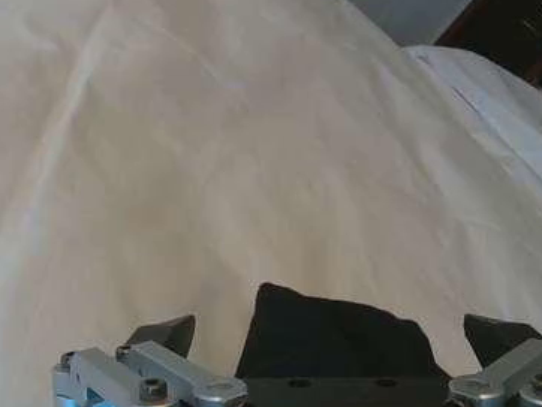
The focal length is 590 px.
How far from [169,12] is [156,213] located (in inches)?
10.12

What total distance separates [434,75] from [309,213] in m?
1.009

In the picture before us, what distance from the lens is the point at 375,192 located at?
0.500 meters

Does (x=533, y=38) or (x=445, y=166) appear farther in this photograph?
(x=533, y=38)

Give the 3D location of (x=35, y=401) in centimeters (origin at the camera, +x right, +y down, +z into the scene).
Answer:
(-7.1, 6.0, 18.3)

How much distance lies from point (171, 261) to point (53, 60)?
0.140 meters

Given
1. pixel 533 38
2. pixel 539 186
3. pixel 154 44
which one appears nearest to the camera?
pixel 154 44

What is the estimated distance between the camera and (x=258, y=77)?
522 millimetres

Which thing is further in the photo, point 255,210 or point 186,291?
point 255,210

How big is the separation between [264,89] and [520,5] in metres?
3.126

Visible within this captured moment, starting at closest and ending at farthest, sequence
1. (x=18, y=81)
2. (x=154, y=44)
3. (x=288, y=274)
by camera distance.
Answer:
(x=18, y=81)
(x=288, y=274)
(x=154, y=44)

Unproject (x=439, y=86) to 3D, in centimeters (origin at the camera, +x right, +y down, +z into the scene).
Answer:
(36.1, -25.1, 124.2)

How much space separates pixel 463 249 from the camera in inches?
21.01

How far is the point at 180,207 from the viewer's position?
309 mm

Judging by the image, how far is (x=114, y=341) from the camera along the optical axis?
219 millimetres

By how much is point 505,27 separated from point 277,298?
10.997ft

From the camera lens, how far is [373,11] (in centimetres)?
324.2

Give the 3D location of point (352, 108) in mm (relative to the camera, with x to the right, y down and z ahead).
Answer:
(89, -103, 635)

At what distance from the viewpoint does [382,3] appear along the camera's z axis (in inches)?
127.67

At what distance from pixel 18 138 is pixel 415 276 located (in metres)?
0.287

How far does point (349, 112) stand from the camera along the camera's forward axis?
61.4 centimetres

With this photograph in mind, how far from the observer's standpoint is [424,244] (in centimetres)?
48.5

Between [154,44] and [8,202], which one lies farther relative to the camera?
[154,44]
